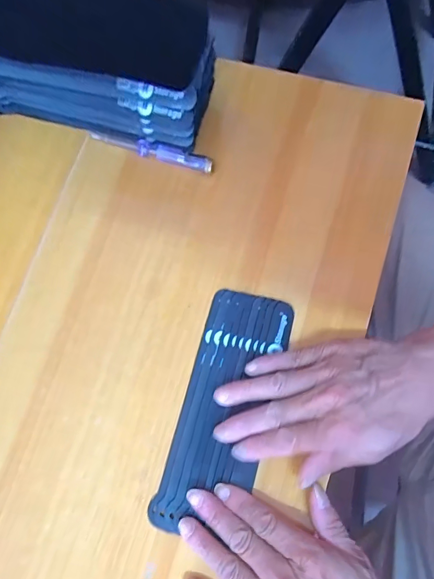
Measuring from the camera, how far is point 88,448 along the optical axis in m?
0.311

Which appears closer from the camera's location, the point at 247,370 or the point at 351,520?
the point at 247,370

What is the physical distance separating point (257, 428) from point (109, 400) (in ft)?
0.424

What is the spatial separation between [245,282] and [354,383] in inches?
5.29

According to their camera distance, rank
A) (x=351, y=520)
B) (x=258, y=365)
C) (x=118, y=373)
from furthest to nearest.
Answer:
(x=351, y=520), (x=118, y=373), (x=258, y=365)

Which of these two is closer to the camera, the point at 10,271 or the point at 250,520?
the point at 250,520

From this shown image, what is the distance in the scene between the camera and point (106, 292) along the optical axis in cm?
36.6

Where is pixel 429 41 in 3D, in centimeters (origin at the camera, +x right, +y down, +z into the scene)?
(45.6, -49.9, 97.0)

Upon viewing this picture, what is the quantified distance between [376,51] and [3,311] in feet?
3.001

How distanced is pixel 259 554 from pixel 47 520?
17.6 centimetres

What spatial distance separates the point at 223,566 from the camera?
239 mm

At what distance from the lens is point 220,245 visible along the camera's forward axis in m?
0.375

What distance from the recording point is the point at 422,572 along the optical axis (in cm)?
29.5

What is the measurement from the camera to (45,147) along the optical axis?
436 millimetres

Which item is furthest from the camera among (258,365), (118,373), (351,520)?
(351,520)

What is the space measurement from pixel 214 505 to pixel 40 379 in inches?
7.30

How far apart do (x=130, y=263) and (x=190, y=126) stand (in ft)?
0.413

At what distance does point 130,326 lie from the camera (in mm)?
354

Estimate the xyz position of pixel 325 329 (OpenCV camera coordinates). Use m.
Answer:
(0.092, 0.037, 0.329)

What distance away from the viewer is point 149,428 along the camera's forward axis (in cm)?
31.4

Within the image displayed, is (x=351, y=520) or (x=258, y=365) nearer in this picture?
(x=258, y=365)

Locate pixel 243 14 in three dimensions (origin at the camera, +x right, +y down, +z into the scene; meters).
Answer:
(0.076, -0.653, 1.207)

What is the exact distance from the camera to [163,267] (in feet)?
1.215
